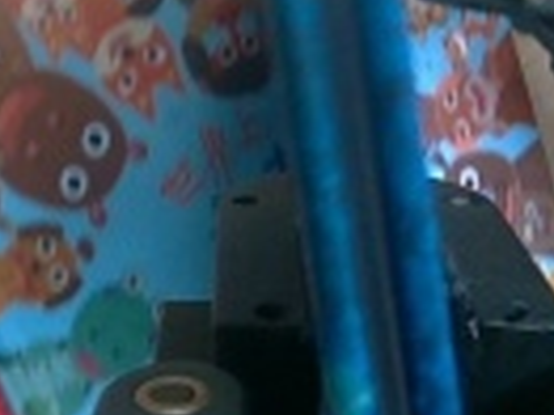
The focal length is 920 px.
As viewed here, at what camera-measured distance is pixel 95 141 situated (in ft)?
0.971

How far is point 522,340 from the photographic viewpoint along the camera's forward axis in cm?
7.8

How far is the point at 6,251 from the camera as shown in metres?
0.278

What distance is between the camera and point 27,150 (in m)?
0.283

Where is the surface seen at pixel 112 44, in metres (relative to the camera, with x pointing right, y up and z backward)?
(-0.054, 0.053, -0.300)

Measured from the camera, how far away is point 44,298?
28.5 cm

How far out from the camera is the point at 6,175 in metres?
0.278

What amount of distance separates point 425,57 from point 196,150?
0.117 meters

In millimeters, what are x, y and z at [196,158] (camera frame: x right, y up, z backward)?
(-28, 17, -318)

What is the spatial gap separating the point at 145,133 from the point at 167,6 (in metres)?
0.044

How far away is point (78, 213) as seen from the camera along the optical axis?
292 mm

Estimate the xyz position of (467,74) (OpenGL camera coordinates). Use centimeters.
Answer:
(8.1, 5.7, -39.7)

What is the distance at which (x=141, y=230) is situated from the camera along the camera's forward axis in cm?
30.5

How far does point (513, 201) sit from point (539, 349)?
345 millimetres

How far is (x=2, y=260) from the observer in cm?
27.7
